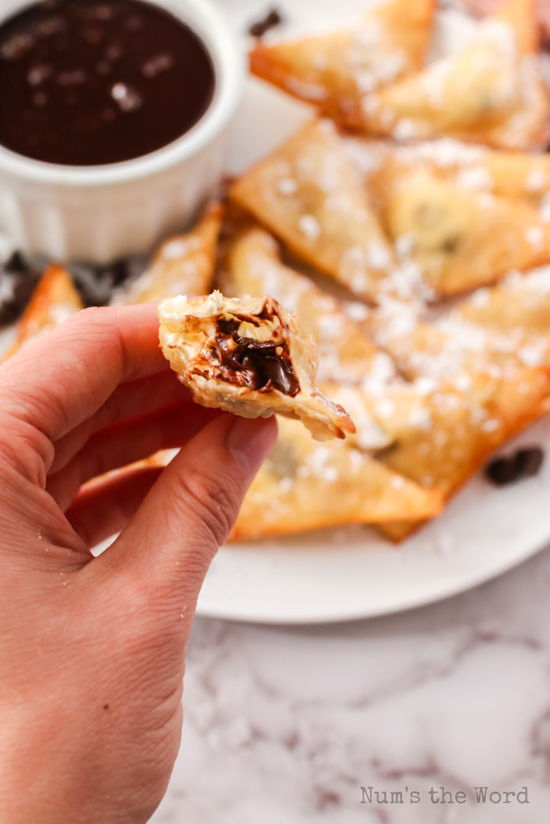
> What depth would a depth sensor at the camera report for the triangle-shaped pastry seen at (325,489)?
~41.1 centimetres
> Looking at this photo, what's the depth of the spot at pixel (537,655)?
~42.4 centimetres
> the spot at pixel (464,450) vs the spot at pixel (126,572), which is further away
the spot at pixel (464,450)
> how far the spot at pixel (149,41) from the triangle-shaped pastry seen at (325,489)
~20.0 centimetres
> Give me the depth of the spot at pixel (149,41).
~45.0 centimetres
